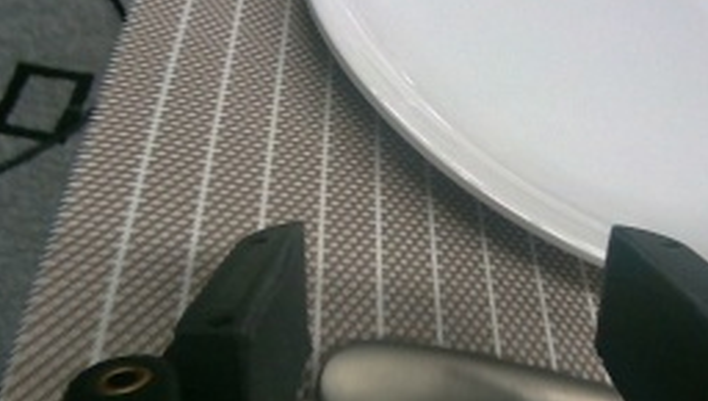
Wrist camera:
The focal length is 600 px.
* **the point at column 571, row 153 distance from lens:** 6.5 in
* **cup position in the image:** Not in view
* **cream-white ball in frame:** False
* **white plate in frame:** True
* **distance camera to the point at column 427, row 48:** 6.9 in
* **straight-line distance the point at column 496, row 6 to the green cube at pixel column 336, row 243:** Green cube not visible
* **the point at column 623, row 123 distance from the striped mat at pixel column 230, row 128:** 4.5 in
